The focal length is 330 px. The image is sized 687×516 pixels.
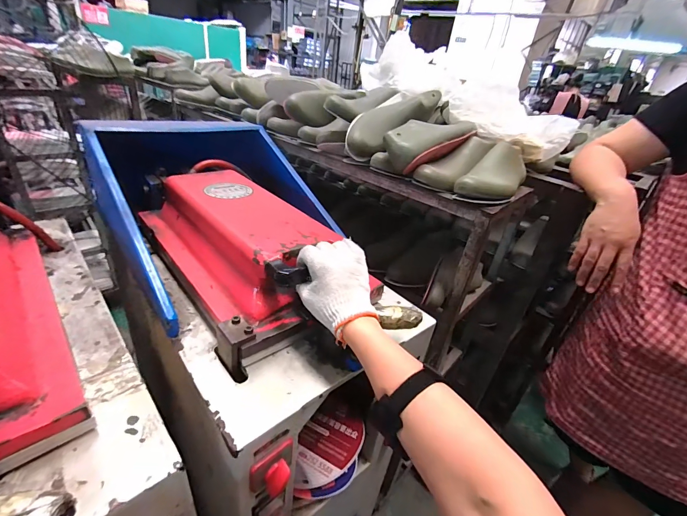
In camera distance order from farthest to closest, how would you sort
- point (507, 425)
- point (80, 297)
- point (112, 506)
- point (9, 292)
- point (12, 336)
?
point (507, 425), point (80, 297), point (9, 292), point (12, 336), point (112, 506)

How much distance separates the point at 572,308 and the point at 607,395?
1.199 feet

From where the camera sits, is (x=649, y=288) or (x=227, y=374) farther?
(x=649, y=288)

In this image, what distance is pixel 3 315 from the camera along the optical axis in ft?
1.327

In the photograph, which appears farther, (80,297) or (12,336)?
(80,297)

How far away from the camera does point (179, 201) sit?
2.229 ft

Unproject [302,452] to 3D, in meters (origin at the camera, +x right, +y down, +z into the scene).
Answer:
(-0.085, 0.406, 0.690)

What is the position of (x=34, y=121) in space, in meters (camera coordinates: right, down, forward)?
(-1.673, -0.737, 1.788)

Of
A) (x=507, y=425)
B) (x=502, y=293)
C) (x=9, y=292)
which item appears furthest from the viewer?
(x=507, y=425)

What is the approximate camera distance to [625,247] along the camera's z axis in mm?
590

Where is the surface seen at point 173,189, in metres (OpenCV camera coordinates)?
(-0.361, -0.145, 0.700)

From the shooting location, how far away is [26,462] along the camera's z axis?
0.333m

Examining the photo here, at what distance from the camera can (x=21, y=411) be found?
0.334 m

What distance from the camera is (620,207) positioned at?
22.93 inches

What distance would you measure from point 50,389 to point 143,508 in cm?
16.2

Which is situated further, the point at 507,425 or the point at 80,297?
the point at 507,425

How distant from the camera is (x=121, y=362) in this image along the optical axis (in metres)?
0.455

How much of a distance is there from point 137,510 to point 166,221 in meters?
0.534

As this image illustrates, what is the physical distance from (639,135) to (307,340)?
799 millimetres

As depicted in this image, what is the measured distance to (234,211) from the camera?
60.6cm

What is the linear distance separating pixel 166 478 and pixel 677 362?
0.872 meters

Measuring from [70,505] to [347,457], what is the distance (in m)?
0.491

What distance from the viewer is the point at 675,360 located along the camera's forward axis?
633mm
